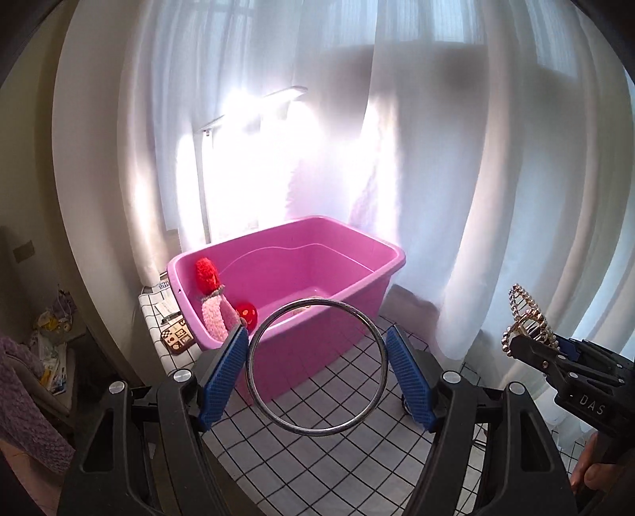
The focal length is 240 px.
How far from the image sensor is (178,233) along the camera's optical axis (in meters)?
0.59

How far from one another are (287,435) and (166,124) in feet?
2.39

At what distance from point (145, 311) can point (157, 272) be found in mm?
143

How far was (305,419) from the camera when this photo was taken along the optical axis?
1.070ft

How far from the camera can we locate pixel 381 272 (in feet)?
1.15

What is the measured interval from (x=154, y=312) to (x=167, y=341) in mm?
125

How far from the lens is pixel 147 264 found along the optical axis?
548 millimetres

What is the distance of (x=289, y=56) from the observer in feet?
1.41

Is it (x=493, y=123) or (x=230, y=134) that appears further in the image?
(x=230, y=134)

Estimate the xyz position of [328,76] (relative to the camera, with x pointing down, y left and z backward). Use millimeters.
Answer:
(-378, -22, -380)

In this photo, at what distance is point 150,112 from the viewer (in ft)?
1.39

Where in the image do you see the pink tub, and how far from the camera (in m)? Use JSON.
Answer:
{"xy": [337, 254], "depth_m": 0.535}

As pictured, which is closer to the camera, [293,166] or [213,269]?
[213,269]

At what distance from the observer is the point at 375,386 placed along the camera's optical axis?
0.38m

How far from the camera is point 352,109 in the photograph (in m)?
0.41

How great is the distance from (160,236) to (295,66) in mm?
575

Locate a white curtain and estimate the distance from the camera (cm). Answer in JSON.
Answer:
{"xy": [496, 199], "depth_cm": 23.3}

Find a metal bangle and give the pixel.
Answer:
(316, 363)

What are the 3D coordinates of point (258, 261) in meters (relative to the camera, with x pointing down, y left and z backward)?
(-0.008, 0.120, -0.486)

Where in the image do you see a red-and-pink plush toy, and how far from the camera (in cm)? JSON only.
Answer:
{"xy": [212, 302], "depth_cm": 34.7}

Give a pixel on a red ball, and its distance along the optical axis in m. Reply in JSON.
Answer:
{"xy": [246, 312], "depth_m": 0.468}

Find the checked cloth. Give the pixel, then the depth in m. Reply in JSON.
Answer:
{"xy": [349, 397], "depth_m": 0.365}

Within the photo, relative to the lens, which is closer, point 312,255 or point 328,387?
point 328,387
